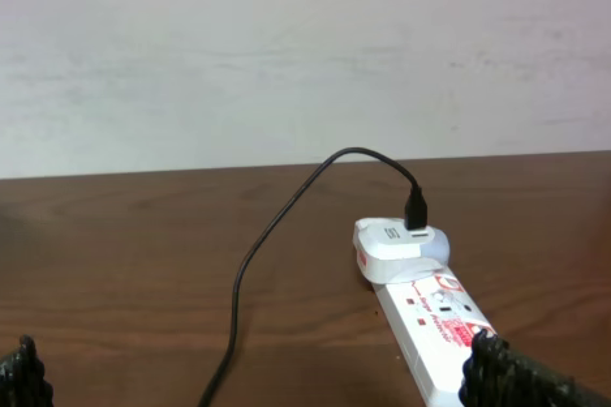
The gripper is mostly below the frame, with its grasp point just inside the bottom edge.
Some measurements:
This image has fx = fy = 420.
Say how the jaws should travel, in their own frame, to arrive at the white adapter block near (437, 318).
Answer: Right: 132 millimetres, down: 108 millimetres, forward: 175 millimetres.
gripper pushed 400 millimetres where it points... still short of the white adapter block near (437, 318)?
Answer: No.
